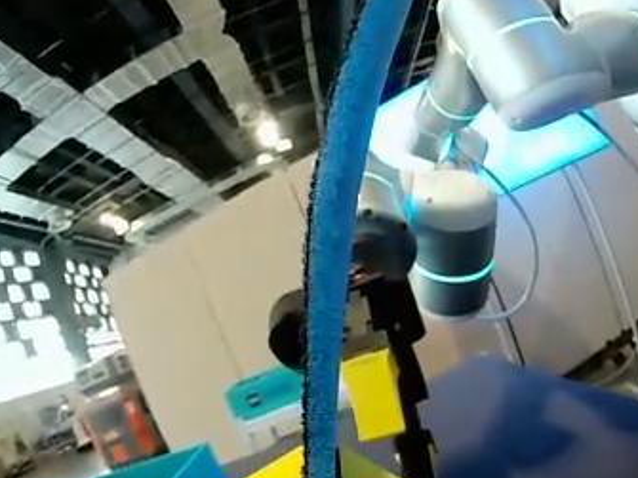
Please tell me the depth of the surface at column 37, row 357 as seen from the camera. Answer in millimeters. About 6222 millimeters.
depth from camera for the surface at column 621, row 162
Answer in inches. About 84.7 inches.
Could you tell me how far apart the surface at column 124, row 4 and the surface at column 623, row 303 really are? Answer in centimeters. About 643.2 centimeters.
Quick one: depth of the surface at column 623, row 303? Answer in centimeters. About 204.0 centimeters.
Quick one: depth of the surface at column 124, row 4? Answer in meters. About 4.479 meters.
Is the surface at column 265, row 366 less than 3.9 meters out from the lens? Yes.
